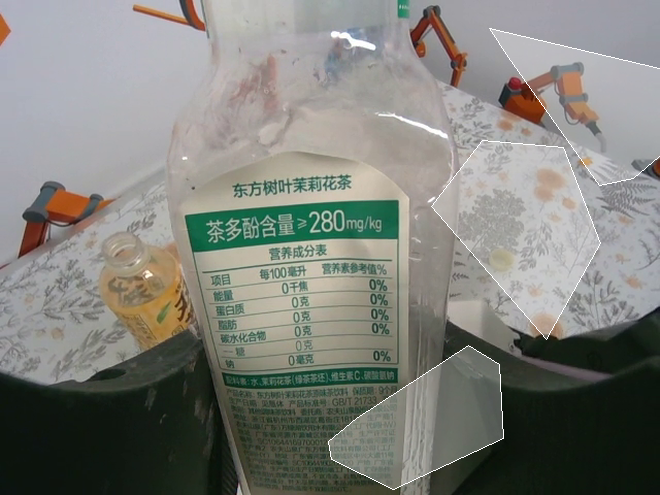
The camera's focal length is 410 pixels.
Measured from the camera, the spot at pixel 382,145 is 74 mm away.
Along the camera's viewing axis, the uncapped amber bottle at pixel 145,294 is 308 mm out.
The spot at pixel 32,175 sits 513 mm from the camera.
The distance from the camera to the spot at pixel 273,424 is 90 mm.
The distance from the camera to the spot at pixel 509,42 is 754 mm.
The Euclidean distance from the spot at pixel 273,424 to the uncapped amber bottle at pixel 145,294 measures 252 mm.
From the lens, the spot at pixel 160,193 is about 606 mm away.
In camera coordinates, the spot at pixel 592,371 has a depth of 171 mm.
